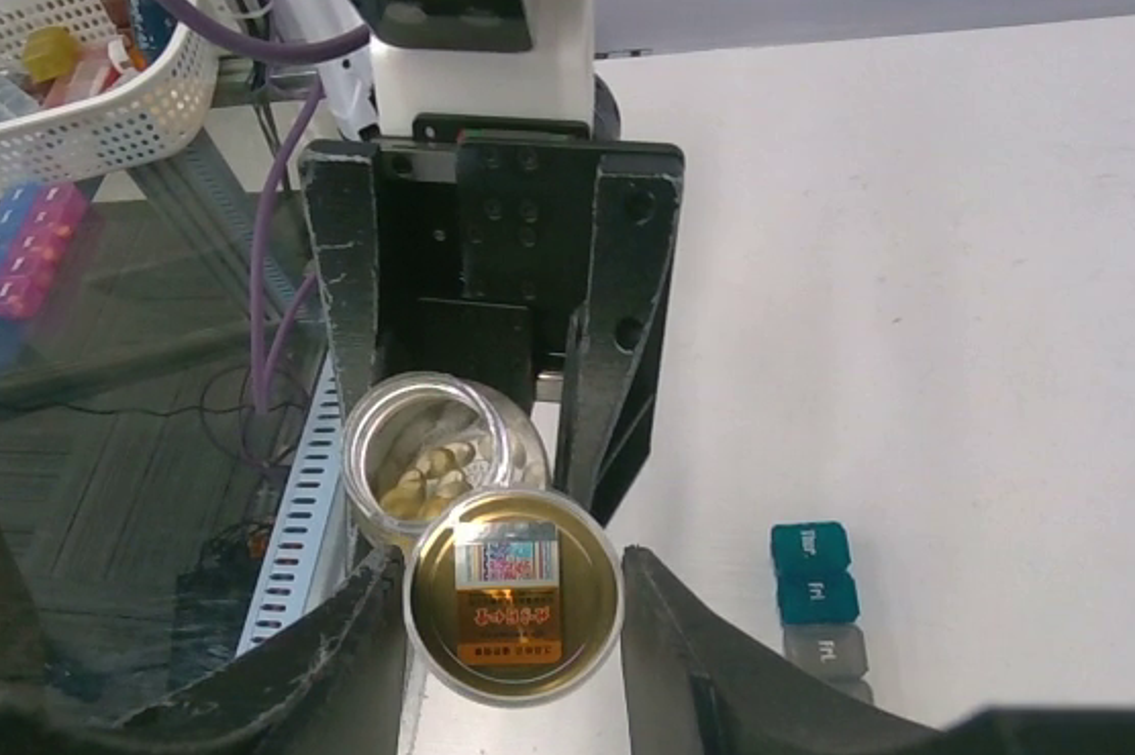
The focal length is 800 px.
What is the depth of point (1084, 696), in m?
0.392
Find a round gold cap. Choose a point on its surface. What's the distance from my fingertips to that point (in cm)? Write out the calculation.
Where the fingertips would meet: pixel (518, 567), depth ≈ 14.9 cm
Round gold cap: pixel (515, 574), depth ≈ 13.7 cm
Ahead = object depth − fingertip depth = 13.7 − 14.9 = -1.2 cm
Right of the fingertips ≈ 0.0 cm
Down from the fingertips ≈ 0.0 cm
Total distance = √(ahead² + right² + down²) = √((-1.2)² + 0.0² + 0.0²) = 1.2 cm
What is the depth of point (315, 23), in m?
0.428
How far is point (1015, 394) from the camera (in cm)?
47.4
